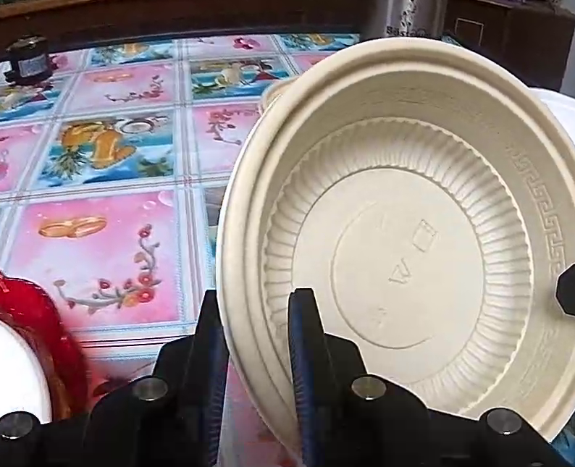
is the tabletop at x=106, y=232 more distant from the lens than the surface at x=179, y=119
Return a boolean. False
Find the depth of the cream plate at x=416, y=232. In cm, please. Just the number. 17.1
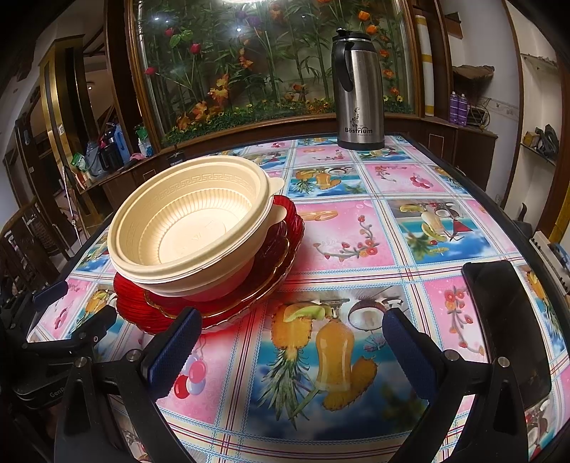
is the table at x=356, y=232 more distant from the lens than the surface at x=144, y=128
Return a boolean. False
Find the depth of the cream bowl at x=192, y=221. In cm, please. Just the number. 20.9
